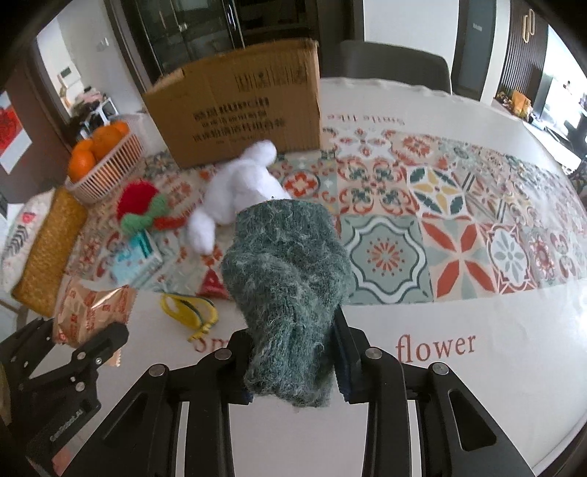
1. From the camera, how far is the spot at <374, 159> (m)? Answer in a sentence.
The distance from the camera to the spot at <374, 159> is 0.285 m.
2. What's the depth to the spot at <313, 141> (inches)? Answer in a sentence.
The spot at <313, 141> sits 11.2 in from the camera.
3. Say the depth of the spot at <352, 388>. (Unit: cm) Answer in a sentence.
The depth of the spot at <352, 388> is 6.4 cm.
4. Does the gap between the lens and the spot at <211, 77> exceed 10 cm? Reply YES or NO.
YES
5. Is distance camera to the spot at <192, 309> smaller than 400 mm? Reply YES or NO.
YES
